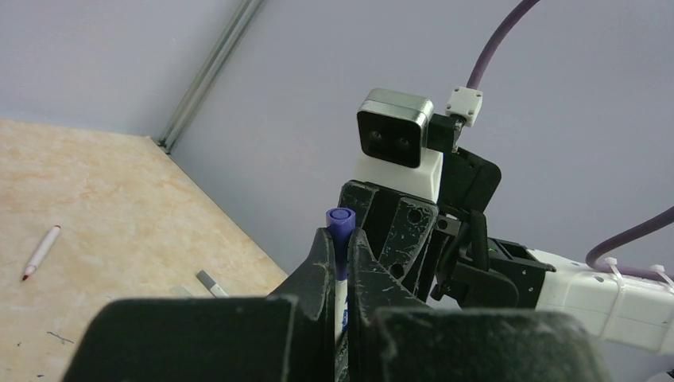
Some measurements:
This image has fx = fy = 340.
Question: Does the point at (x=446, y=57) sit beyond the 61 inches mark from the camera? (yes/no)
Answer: No

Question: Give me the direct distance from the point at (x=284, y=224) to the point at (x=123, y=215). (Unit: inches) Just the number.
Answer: 12.5

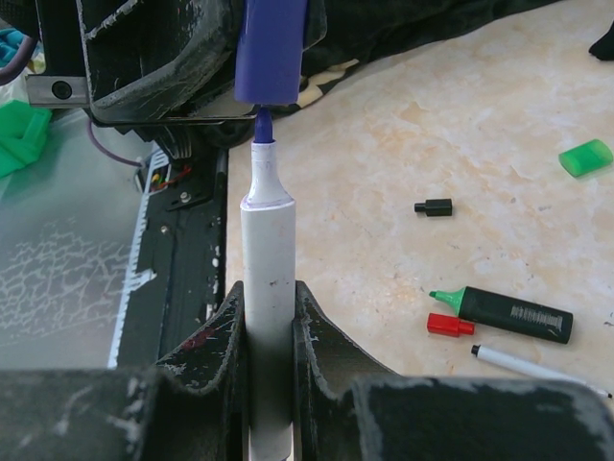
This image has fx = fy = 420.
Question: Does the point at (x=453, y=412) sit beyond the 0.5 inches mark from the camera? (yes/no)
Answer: Yes

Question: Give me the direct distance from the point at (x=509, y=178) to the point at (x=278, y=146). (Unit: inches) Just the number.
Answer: 11.0

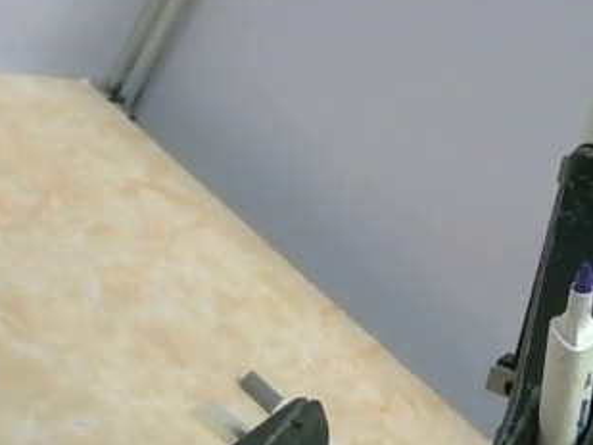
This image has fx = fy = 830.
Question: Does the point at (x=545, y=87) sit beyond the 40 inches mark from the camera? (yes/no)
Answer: No

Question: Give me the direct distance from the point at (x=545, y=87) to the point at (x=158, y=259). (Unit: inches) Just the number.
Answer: 13.9

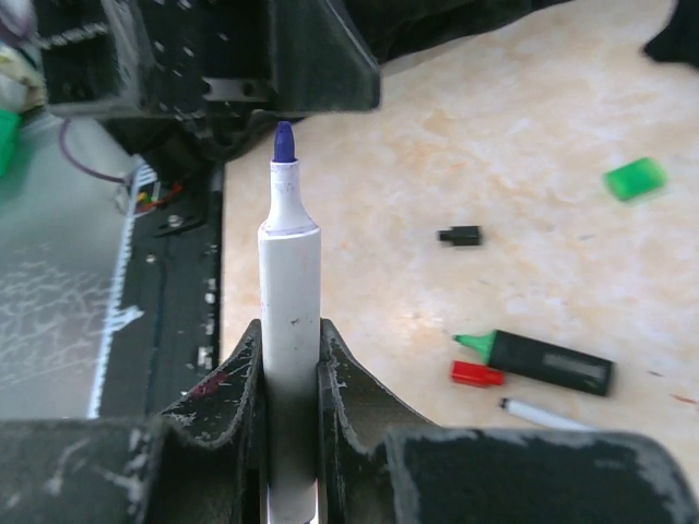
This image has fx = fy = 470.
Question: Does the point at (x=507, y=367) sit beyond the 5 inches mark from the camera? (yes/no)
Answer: Yes

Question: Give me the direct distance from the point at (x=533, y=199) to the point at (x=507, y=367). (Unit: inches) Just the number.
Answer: 6.0

